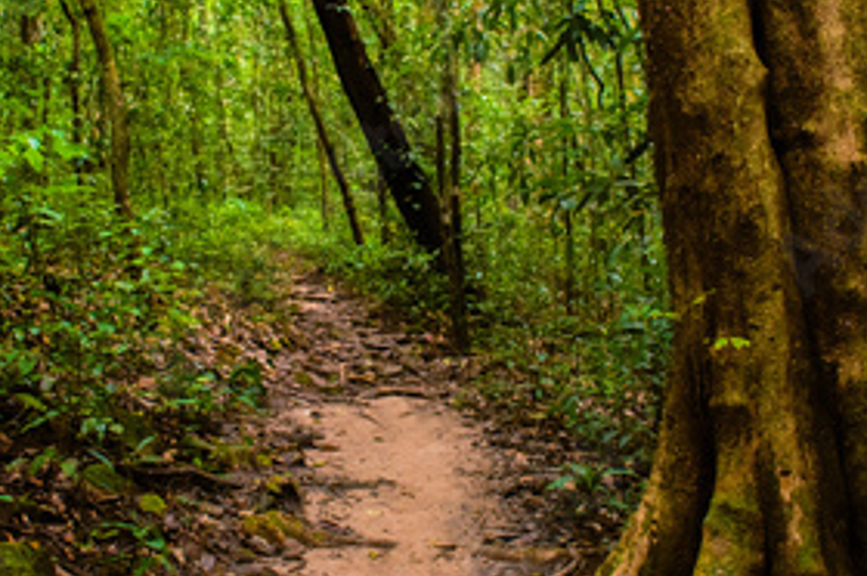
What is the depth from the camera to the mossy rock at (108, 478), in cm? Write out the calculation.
Edge pixels: (84, 466), (127, 492)
True size parallel to the image plane ≈ 25.0 cm
Size in pixels = √((127 − 84)² + (492 − 466)²) = 50 px
Focal length ≈ 850 px
Depth = focal length × true size / size in pixels = 850 × 25.0 / 50 = 425.0 cm
